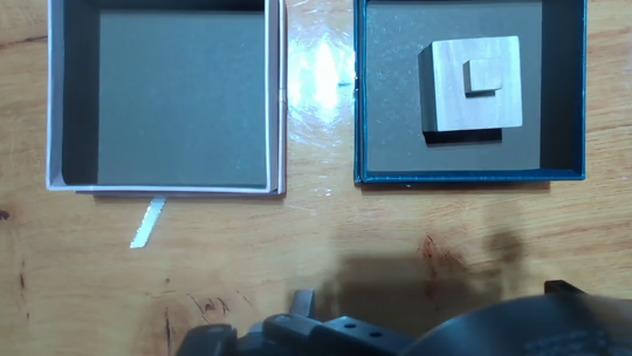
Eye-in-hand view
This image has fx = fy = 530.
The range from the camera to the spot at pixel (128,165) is 425 mm.
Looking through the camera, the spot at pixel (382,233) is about 427 mm away.
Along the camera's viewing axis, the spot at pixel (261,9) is 413 mm out.
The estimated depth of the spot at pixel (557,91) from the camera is 381 mm.
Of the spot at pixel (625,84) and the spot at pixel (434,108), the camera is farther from the spot at pixel (625,84).
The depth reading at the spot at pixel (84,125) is 400 mm.
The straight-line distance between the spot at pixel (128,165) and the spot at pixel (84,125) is 45 mm.
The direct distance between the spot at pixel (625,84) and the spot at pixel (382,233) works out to 228 mm.
